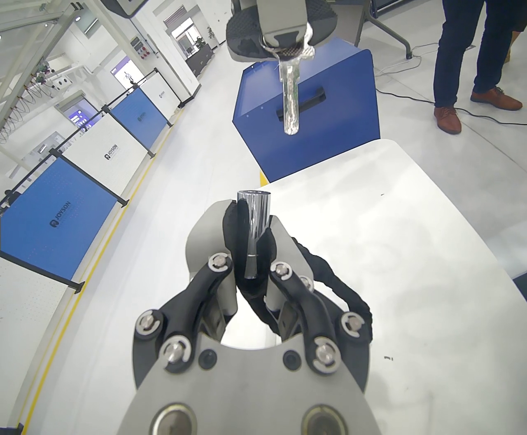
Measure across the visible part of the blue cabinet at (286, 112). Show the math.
Real span ≈ 41.0 cm
Edges: (238, 133), (374, 77)
Apparent span = √((374 - 238)² + (133 - 77)²) = 147 px
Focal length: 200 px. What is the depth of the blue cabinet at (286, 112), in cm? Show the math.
Depth = focal length × real span / apparent span = 200 × 41.0 / 147 = 55.8 cm
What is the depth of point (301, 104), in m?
0.55
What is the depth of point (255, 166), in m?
1.94
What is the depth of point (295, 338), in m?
0.07
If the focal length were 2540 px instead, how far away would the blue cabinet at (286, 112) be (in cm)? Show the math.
Depth = focal length × real span / apparent span = 2540 × 41.0 / 147 = 708.4 cm
